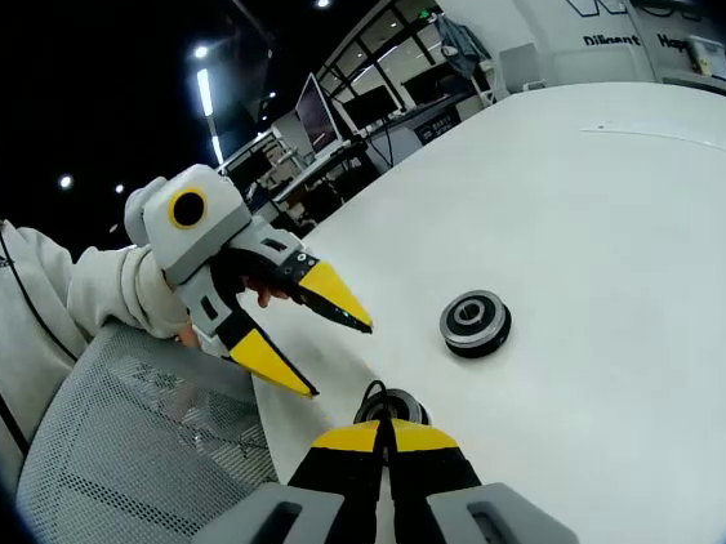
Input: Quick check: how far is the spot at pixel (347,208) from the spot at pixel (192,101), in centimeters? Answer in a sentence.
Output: I get 383 centimeters.
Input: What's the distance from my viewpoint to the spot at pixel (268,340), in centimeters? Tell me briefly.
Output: 13 centimeters or so.
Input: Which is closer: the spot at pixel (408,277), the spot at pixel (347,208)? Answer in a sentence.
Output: The nearer one is the spot at pixel (408,277).
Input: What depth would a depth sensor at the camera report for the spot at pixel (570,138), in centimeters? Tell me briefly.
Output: Close to 28 centimeters.
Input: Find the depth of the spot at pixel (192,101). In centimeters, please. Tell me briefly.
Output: Looks like 265 centimeters.
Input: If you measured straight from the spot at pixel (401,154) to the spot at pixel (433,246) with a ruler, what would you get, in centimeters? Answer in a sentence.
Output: That's roughly 202 centimeters.
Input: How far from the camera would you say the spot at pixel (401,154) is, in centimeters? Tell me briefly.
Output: 204 centimeters or so.
